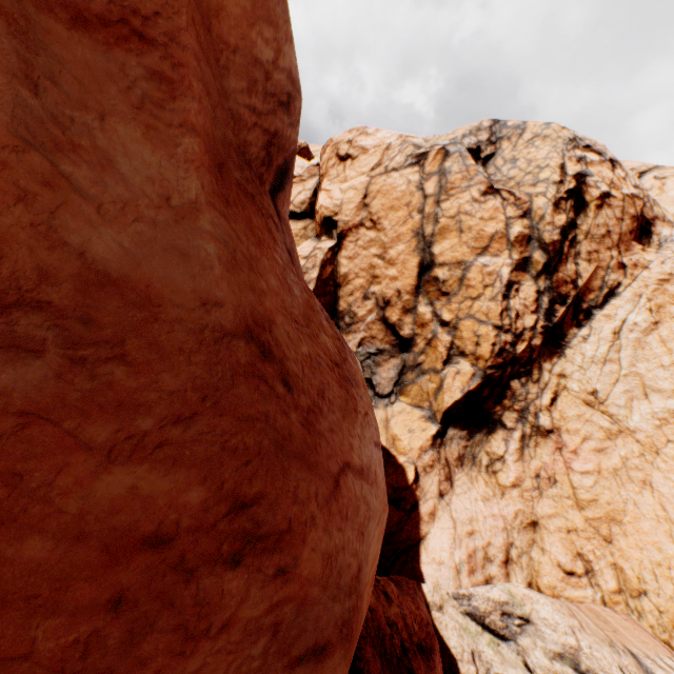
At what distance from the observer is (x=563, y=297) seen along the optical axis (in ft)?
57.2

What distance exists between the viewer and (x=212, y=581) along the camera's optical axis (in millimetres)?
1495

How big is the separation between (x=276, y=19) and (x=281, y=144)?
0.82m

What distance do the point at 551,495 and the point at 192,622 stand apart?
62.2 feet

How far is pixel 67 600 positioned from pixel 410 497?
15564 millimetres

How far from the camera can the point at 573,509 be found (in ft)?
50.8

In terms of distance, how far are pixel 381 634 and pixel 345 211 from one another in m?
19.5

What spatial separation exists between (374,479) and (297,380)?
5.46 feet

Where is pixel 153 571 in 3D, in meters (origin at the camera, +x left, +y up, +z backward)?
(0.73, -0.93, -1.34)

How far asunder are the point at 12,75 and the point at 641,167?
231 feet

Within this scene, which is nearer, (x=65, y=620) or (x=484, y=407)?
(x=65, y=620)

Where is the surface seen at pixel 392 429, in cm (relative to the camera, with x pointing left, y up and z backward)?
(-291, -485, -1775)

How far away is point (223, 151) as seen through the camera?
223cm

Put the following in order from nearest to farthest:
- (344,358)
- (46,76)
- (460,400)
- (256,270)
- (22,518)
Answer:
(22,518), (46,76), (256,270), (344,358), (460,400)

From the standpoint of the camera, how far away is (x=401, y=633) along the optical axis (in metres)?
9.34

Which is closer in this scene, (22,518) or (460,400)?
(22,518)

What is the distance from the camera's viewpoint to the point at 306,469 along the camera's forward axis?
2041 mm

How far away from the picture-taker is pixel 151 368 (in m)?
1.39

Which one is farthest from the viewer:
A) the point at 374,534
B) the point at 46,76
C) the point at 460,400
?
the point at 460,400

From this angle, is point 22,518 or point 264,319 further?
point 264,319

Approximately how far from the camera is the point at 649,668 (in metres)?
10.7

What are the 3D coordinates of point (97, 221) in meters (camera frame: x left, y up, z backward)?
(0.96, 0.46, -1.35)

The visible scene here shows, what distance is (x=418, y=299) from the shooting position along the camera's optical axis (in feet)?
60.8
